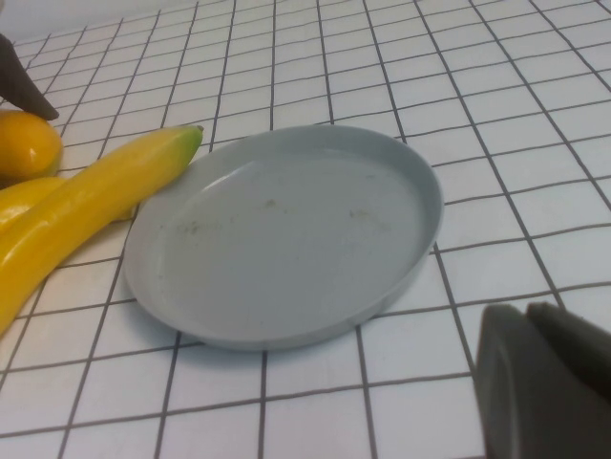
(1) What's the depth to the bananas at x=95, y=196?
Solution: approximately 0.354 meters
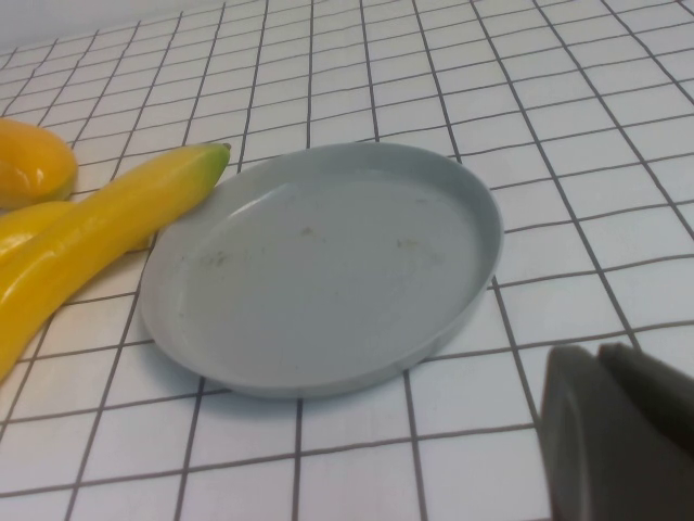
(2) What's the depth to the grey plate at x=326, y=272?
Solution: approximately 0.337 meters
